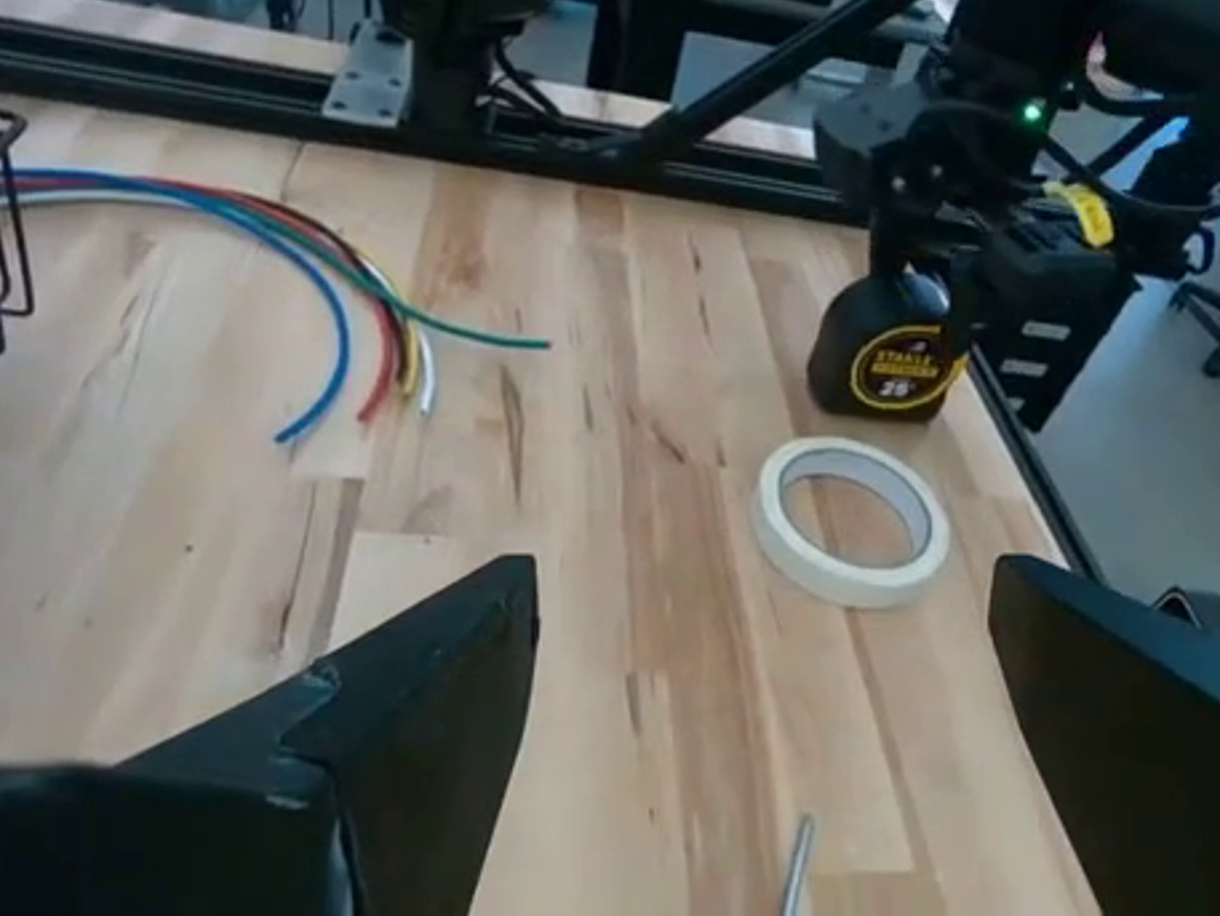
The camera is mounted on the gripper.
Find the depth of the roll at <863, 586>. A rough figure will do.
16 in
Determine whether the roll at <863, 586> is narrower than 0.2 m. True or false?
true
